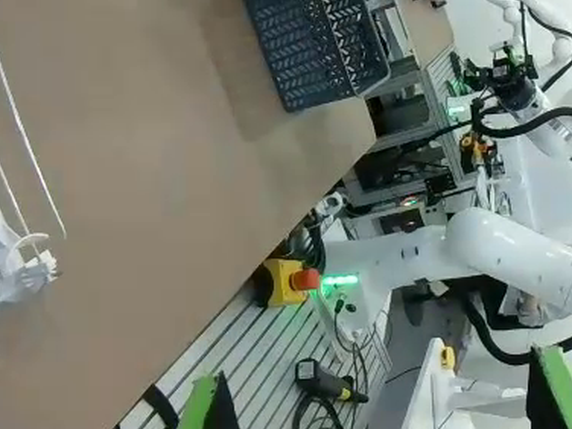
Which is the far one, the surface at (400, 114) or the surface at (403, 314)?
The surface at (403, 314).

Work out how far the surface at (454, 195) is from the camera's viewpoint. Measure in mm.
2924 millimeters.

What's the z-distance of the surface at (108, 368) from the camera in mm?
487 millimeters.

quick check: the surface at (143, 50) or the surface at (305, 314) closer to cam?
The surface at (143, 50).

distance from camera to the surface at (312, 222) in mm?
1123 millimeters.

